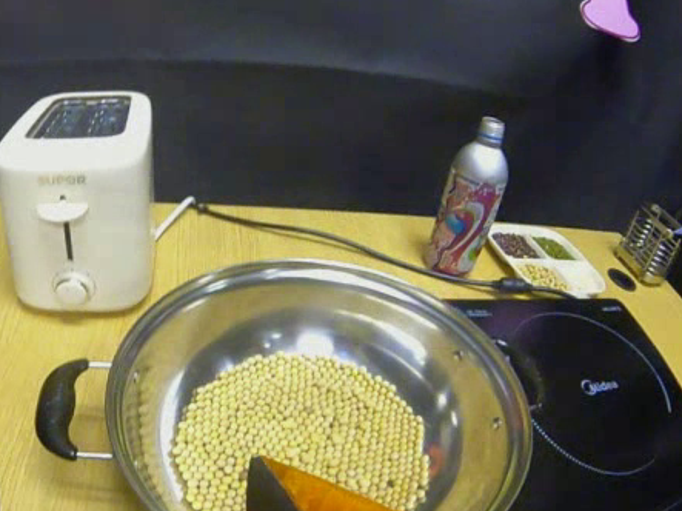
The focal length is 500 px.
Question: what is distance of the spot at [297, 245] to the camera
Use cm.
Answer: 54.8

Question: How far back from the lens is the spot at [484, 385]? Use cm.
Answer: 33.6

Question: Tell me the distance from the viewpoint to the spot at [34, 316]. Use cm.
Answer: 35.0

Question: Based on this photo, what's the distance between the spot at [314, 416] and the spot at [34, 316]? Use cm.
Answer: 25.1

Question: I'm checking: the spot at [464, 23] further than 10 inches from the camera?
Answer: yes

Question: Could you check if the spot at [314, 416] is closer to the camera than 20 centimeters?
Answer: no

